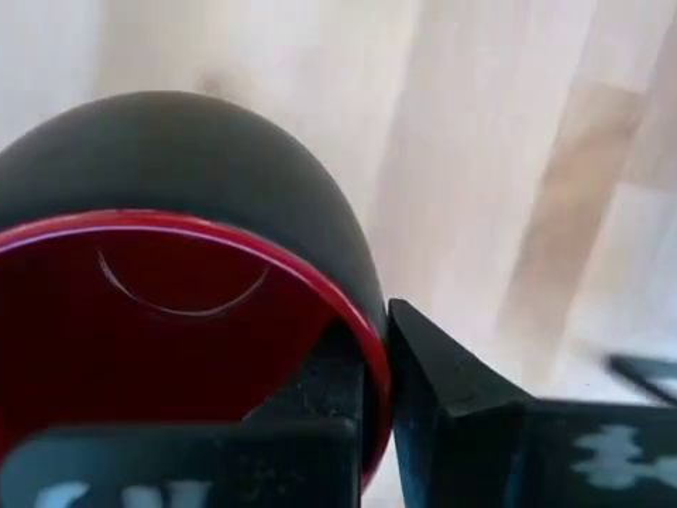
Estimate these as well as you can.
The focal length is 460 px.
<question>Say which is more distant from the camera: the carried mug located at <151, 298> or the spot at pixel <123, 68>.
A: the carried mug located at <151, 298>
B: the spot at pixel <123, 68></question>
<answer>B: the spot at pixel <123, 68></answer>
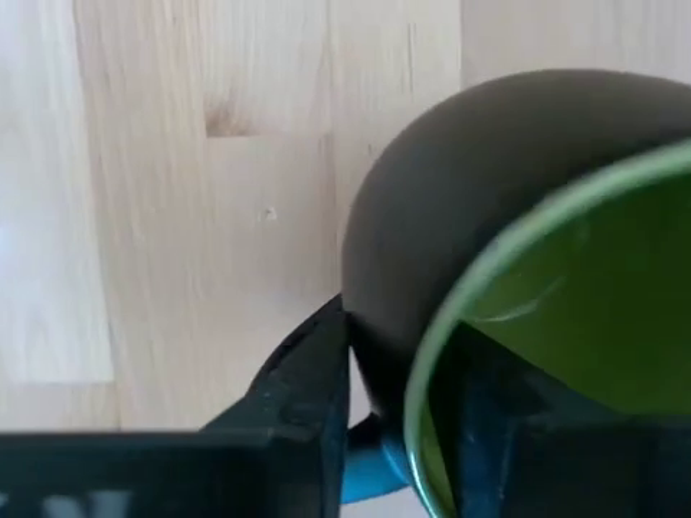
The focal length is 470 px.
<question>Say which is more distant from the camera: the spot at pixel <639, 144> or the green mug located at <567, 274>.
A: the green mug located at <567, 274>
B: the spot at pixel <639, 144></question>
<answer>A: the green mug located at <567, 274></answer>
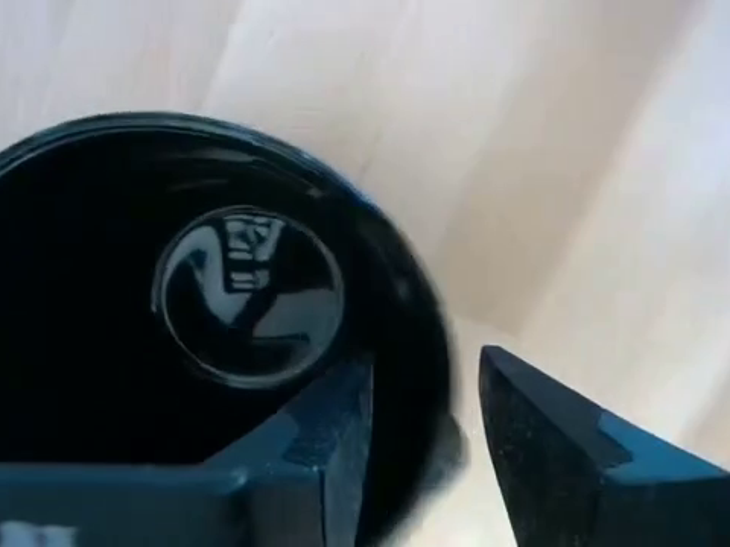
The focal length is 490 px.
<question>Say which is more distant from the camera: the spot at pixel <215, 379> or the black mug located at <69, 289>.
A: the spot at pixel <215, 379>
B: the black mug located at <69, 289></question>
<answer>A: the spot at pixel <215, 379></answer>
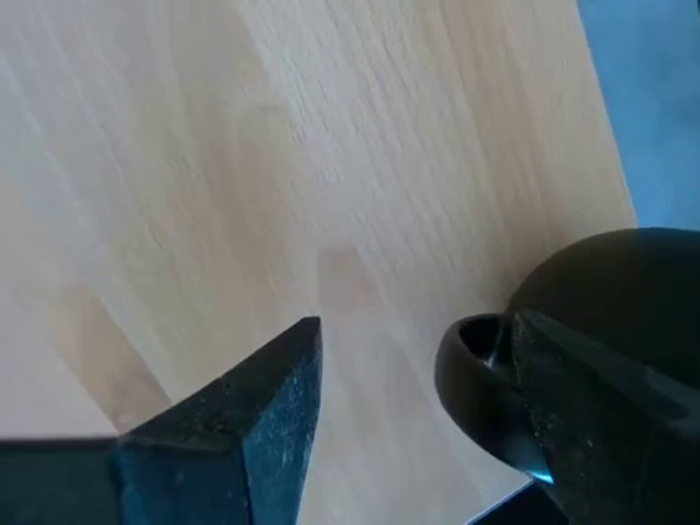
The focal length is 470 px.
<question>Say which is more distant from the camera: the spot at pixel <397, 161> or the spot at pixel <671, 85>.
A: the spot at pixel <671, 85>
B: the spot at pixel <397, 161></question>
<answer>A: the spot at pixel <671, 85></answer>
